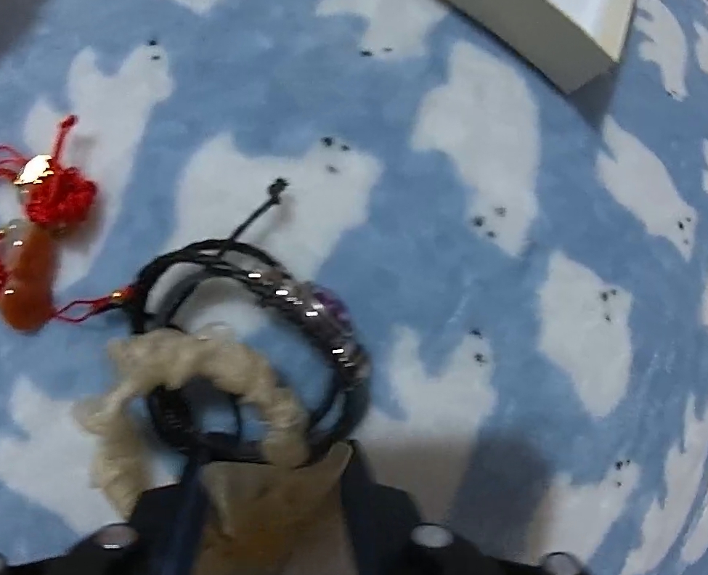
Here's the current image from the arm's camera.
Is the spot at (562, 172) farther from the camera than the spot at (163, 247), or is it the other way around?
Answer: The spot at (562, 172)
How far into the scene is the spot at (539, 445), counting from the camera?
Answer: 14.7 cm
what is distance of the spot at (199, 504) to the camera
Answer: 8.3 cm
Quick one: depth of the spot at (447, 477)?
Answer: 13.8 cm
Is the spot at (221, 107) less than 6 cm out from the lens?
Answer: No
how far between the spot at (199, 504) and the spot at (221, 107)
Answer: 11.6 cm
I'd like the distance from the camera to the spot at (460, 416).
Answer: 14.0 cm
